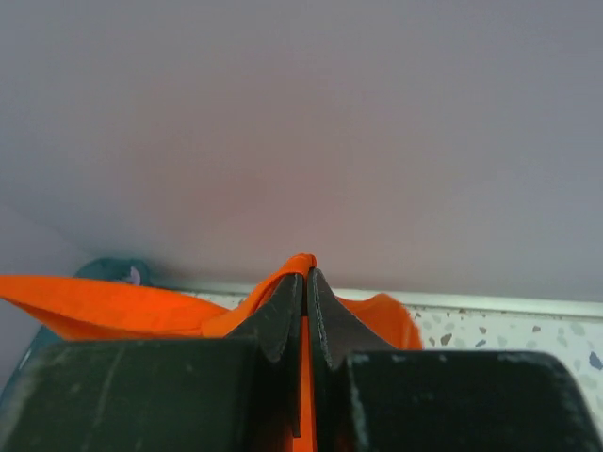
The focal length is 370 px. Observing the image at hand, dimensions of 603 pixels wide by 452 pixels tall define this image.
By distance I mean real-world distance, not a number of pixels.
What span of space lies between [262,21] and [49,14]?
18.4 centimetres

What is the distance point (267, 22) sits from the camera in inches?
10.14

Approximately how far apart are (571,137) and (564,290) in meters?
0.29

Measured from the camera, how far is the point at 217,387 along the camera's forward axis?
0.102ft

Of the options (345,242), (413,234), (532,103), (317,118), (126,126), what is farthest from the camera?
(345,242)

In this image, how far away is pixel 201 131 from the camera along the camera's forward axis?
375mm

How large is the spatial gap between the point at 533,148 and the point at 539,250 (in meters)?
0.17

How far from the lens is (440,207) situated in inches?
15.50

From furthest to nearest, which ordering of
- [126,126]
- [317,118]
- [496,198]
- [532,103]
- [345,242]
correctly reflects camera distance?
[345,242], [126,126], [496,198], [317,118], [532,103]

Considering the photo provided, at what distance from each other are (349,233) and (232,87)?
0.788 feet

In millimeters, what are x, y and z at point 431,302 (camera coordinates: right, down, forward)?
(192, 111, 576)

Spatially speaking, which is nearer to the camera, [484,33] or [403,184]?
[484,33]

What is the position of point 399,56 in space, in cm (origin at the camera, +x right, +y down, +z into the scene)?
(6.4, -12.2, 25.7)

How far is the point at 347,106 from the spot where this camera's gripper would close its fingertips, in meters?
0.20

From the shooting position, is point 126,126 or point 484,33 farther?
point 126,126

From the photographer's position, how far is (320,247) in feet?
1.75

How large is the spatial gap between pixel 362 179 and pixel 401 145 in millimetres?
65

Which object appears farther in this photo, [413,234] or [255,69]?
[413,234]

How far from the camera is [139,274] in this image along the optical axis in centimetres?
75.1

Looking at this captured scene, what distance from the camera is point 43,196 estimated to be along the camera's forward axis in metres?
0.62

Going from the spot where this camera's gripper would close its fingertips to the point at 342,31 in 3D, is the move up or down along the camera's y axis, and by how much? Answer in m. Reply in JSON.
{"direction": "up", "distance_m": 0.155}

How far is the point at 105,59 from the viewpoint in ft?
1.06

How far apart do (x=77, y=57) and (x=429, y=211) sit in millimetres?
373

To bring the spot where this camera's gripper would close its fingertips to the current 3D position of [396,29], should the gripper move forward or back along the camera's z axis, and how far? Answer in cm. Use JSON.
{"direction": "forward", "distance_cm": 9.2}

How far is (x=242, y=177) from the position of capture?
430 mm

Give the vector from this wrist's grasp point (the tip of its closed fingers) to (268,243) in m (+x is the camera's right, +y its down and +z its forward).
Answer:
(-0.059, 0.000, 0.415)

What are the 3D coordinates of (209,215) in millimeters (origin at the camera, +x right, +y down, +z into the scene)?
(-143, -24, 532)
